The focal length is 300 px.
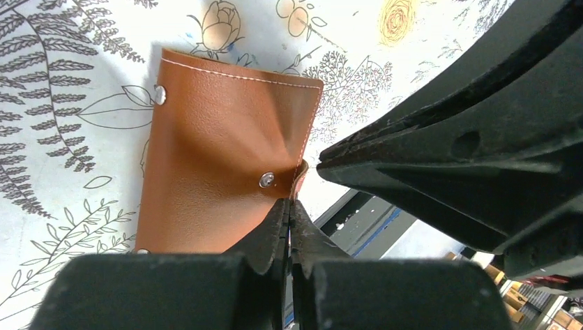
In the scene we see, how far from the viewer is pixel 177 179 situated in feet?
0.405

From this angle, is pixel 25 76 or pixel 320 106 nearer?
pixel 25 76

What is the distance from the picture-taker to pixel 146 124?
11.8 cm

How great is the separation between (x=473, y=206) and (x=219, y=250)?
11.7 centimetres

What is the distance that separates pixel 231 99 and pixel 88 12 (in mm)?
52

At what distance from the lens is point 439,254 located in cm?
55.6

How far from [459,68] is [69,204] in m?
0.144

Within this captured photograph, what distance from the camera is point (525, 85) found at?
0.062 meters

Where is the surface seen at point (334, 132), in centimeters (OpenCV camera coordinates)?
(2.8, -2.1, 19.4)

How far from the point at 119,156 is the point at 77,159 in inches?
0.54

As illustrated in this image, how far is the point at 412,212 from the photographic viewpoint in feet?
0.416

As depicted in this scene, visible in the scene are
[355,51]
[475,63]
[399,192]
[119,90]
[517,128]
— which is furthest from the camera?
[355,51]

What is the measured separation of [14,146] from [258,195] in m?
0.094

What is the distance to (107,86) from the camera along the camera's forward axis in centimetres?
10.4

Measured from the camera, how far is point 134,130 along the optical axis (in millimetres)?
116

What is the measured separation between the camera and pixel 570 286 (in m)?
0.090

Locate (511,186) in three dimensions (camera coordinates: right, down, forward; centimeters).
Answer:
(6.9, 0.7, 9.3)

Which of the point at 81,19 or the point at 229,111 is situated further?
the point at 229,111

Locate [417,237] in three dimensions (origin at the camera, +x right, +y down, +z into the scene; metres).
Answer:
(0.176, 0.101, 0.415)

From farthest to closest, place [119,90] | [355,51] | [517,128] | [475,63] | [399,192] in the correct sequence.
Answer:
[355,51], [399,192], [119,90], [475,63], [517,128]

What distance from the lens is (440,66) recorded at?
0.240m

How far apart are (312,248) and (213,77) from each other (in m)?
0.072

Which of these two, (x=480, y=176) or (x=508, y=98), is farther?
(x=480, y=176)
